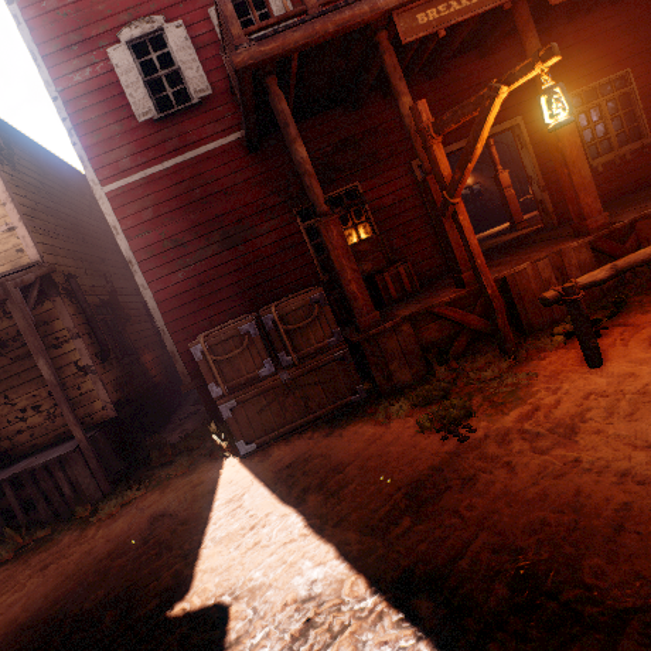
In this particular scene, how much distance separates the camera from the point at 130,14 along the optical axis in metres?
8.42

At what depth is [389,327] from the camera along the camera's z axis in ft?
21.1

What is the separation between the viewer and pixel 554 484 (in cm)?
315

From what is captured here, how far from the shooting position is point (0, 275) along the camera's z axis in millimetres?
6856

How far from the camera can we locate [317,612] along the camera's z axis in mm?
2816

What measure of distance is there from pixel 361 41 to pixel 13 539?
899 centimetres

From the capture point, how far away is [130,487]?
6.98 m

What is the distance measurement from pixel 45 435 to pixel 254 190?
6.26 meters

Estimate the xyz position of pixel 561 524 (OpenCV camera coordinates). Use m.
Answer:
(1.44, 1.22, 2.78)

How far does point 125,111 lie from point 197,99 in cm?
138

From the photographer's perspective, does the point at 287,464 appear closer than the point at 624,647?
No

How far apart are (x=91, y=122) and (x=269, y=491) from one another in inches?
300

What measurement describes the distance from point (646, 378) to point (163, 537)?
502cm

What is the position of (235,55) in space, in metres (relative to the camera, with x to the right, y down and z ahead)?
(-1.09, -3.24, 5.57)

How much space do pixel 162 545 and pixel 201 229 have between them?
592 centimetres

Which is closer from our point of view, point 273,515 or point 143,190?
point 273,515

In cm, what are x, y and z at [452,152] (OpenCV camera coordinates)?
(251, -344, 930)

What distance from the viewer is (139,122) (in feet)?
27.9

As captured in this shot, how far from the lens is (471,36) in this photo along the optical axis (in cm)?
848

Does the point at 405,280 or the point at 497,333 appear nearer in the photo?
the point at 497,333

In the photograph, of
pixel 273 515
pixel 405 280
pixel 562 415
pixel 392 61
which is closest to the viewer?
pixel 562 415

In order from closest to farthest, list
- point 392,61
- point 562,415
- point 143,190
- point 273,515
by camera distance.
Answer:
point 562,415, point 273,515, point 392,61, point 143,190

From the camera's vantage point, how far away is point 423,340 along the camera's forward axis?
6.71 m
